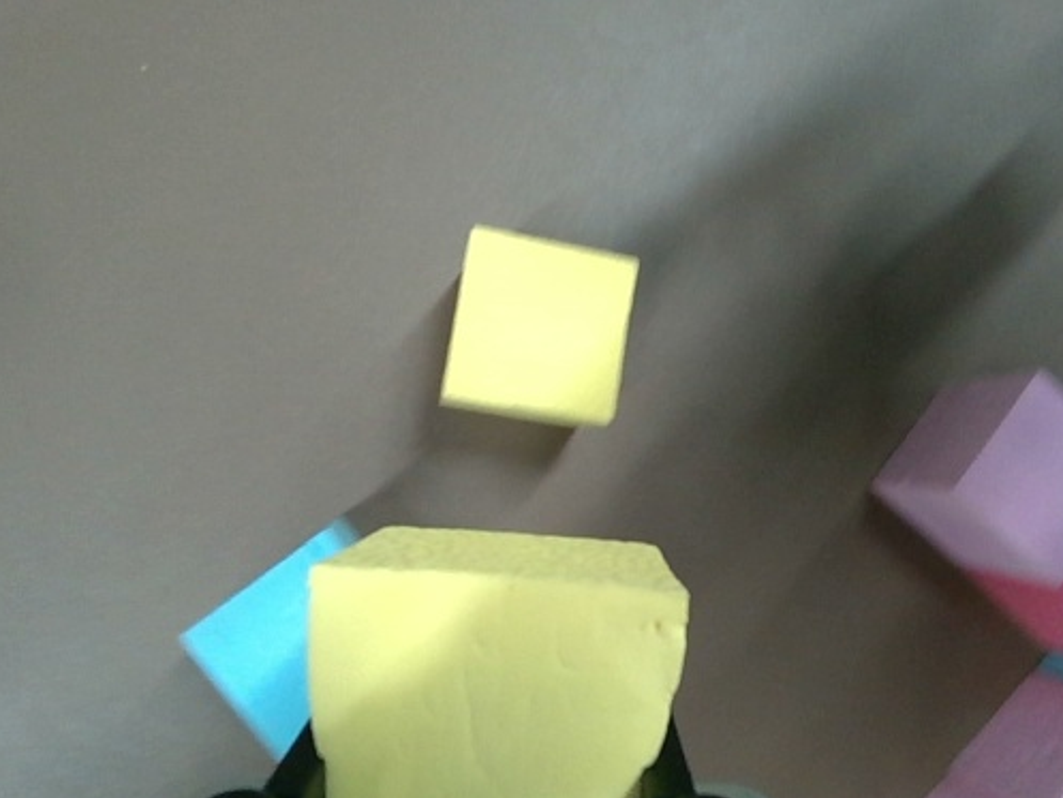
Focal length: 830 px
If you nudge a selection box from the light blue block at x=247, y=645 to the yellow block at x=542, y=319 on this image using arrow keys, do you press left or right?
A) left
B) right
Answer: B) right
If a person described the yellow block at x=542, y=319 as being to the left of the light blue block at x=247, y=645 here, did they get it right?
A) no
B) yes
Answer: A) no
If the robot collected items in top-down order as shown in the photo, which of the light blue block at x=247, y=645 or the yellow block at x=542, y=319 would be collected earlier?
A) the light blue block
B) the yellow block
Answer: B) the yellow block
